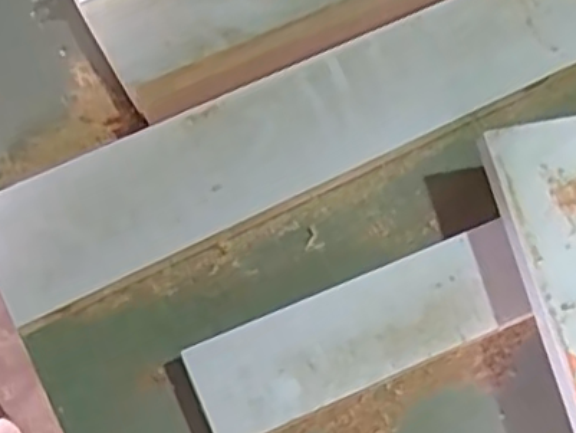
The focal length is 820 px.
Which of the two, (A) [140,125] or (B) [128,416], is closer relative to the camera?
(B) [128,416]

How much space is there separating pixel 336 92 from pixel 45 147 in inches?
9.10

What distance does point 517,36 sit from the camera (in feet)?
2.247

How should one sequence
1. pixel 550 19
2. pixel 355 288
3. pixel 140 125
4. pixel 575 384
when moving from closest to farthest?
pixel 575 384, pixel 355 288, pixel 140 125, pixel 550 19

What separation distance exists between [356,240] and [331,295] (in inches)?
2.43

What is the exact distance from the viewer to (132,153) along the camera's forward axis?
1.971 feet

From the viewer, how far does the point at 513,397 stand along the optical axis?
555mm

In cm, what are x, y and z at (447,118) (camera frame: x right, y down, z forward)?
(12.5, -7.7, 64.4)

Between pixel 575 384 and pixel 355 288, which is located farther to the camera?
pixel 355 288

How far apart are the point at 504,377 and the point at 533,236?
0.099 metres

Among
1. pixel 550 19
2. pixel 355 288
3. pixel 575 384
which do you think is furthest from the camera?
pixel 550 19

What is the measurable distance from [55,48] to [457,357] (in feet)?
1.342

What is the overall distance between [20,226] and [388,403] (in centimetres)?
28.1

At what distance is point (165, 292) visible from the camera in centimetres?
58.1

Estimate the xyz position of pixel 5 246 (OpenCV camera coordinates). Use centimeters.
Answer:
(-19.5, 2.1, 56.6)

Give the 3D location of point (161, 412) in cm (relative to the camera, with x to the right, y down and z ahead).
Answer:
(-8.4, 12.9, 54.1)

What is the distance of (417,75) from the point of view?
648mm

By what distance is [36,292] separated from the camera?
560mm

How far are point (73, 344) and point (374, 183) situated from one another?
0.249m

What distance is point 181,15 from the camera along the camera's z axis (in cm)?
67.3

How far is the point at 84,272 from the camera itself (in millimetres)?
572

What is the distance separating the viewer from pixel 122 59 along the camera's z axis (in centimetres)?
65.3
